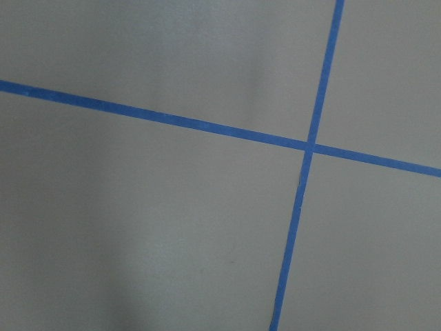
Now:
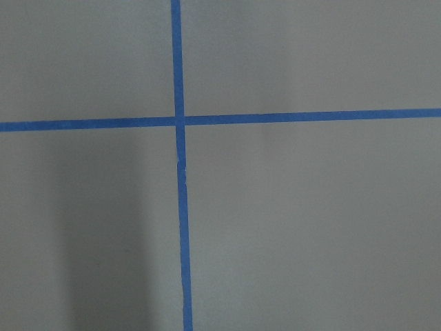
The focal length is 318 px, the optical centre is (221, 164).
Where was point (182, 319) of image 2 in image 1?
out of view
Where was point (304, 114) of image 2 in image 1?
[414, 166]
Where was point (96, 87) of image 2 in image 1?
[242, 96]
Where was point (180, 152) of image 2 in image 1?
[303, 176]
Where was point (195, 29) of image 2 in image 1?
[344, 63]
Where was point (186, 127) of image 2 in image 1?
[313, 154]
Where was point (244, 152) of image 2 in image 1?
[357, 189]
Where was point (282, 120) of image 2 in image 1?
[396, 167]
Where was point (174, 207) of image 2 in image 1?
[285, 228]
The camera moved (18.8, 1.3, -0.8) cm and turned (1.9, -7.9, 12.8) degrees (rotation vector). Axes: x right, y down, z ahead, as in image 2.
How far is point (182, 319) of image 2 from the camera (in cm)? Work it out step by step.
Same point in image 1: out of view, so can't triangulate
Depth by eye ≈ 35.4 cm
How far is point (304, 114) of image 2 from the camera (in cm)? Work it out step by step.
Same point in image 1: (414, 166)
Lens distortion: small
With the camera's turn undone = (414, 166) rotated by (-1.9, 7.9, -12.8) degrees = (475, 125)
Disparity in x = 475 - 304 = 171 px
Pixels from centre = 475 - 221 = 254 px
Depth = (focal length · move right - pixels from centre · move ahead) / disparity = (318 · 18.8 - 254 · (-0.8)) / 171 = (5978.4 - (-203.2)) / 171 = 6181.6 / 171 = 36.1 cm
